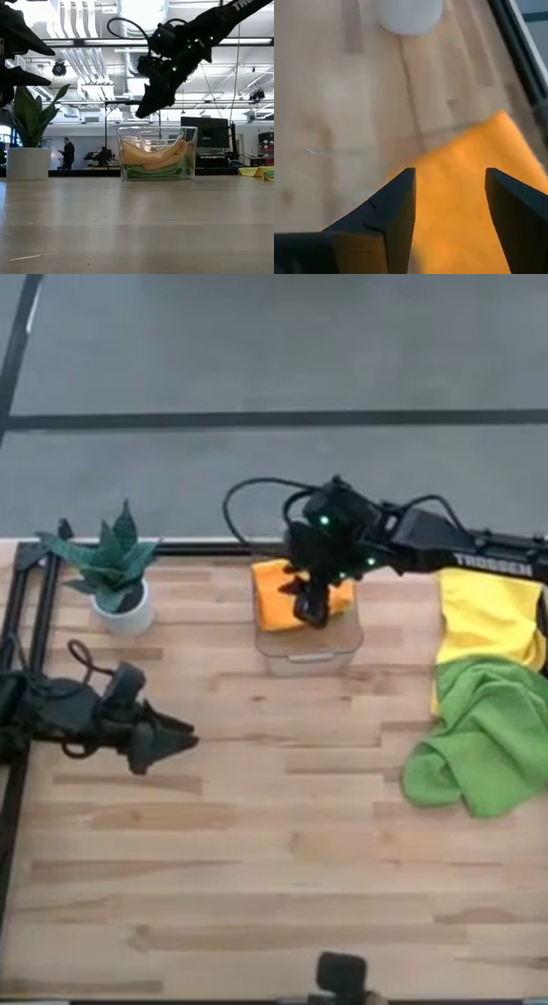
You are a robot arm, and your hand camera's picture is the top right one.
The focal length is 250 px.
**Where's the orange towel at (474,199) relative to you, gripper frame, all three ways?**
right by 1.2 inches / down by 3.5 inches / forward by 4.4 inches

